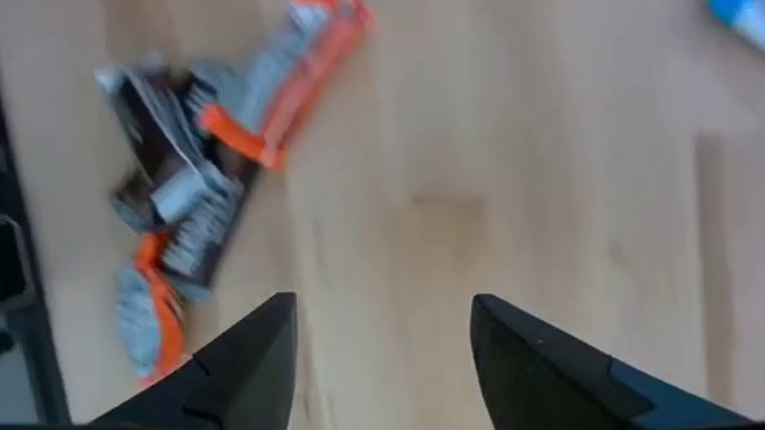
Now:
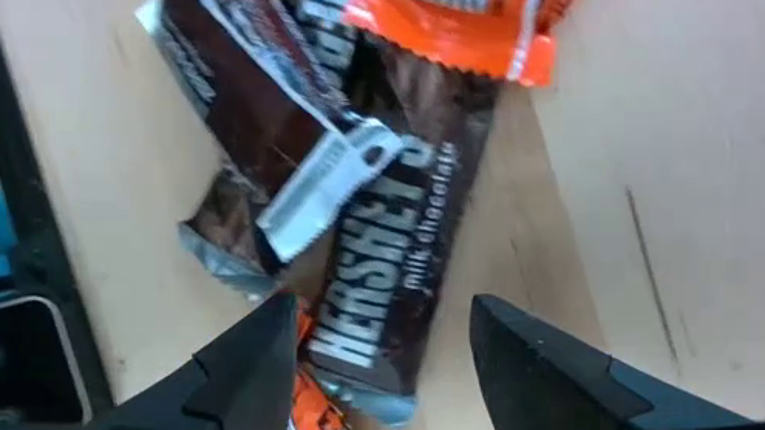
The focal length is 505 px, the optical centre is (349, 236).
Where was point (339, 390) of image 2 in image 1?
[175, 284]
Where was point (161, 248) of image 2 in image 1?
[88, 201]
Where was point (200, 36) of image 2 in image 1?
[135, 108]
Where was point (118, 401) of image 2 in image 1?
[44, 285]
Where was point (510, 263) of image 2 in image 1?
[266, 235]
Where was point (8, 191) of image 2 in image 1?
out of view
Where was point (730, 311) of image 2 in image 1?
[344, 266]
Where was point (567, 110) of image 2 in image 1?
[297, 174]
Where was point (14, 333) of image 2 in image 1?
out of view
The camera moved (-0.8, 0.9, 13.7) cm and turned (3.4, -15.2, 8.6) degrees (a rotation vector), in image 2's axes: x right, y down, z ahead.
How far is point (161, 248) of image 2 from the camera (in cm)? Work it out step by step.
Match in image 1: (88, 201)
Lens distortion: small
With the camera's turn undone = (88, 201) rotated by (-3.4, 15.2, -8.6) degrees = (240, 259)
Disparity in x = 240 - 161 = 79 px
Pixels from centre = 240 - 349 = -109 px
Depth = (focal length * move right - pixels from centre * move ahead) / disparity = (505 * (-0.8) - (-109) * 13.7) / 79 = (-404 - (-1493.3)) / 79 = 1089.3 / 79 = 13.8 cm
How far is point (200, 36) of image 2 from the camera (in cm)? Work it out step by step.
Match in image 1: (135, 108)
Lens distortion: small
With the camera's turn undone = (135, 108) rotated by (-3.4, 15.2, -8.6) degrees = (268, 169)
Disparity in y = 169 - 36 = 133 px
Pixels from centre = 169 - 236 = -67 px
Depth = (focal length * move down - pixels from centre * move ahead) / disparity = (505 * 0.9 - (-67) * 13.7) / 133 = (454.5 - (-917.9)) / 133 = 1372.4 / 133 = 10.3 cm
